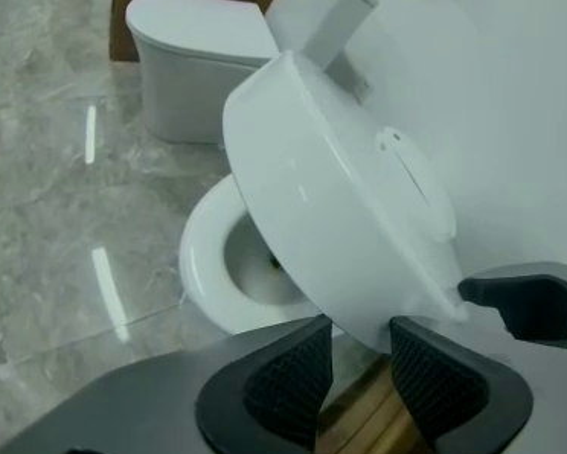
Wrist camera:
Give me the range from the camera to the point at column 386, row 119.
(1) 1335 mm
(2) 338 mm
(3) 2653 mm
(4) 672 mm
4
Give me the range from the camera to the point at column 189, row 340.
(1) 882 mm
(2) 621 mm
2
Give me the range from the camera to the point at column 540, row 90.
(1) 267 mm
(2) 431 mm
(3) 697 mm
1
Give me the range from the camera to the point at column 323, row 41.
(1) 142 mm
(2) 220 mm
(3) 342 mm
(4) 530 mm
4
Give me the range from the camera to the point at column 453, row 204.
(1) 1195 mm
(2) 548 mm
2
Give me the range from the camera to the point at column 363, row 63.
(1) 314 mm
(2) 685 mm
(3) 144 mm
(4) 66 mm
2
